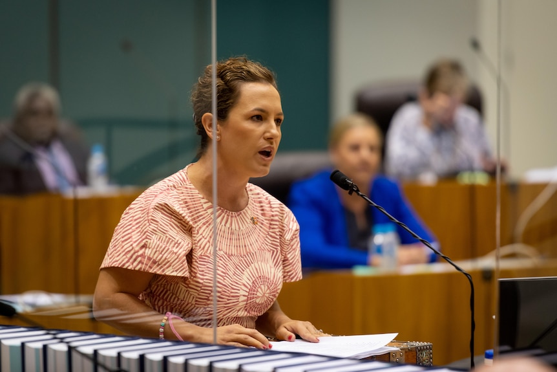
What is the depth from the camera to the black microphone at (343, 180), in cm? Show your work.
Edge pixels: (331, 172), (355, 190)
Physical span parallel to the image plane ≈ 8.4 cm
Apparent span = √((355 − 331)² + (190 − 172)²) = 30 px
Focal length ≈ 2370 px
Depth = focal length × physical span ÷ apparent span = 2370 × 8.4 ÷ 30 = 663.6 cm
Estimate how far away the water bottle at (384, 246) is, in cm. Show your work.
Edge pixels: (386, 223), (381, 270)
Physical span parallel to the image plane ≈ 16.6 cm
Apparent span = √((386 − 381)² + (270 − 223)²) = 47 px
Depth = focal length × physical span ÷ apparent span = 2370 × 16.6 ÷ 47 = 837.1 cm
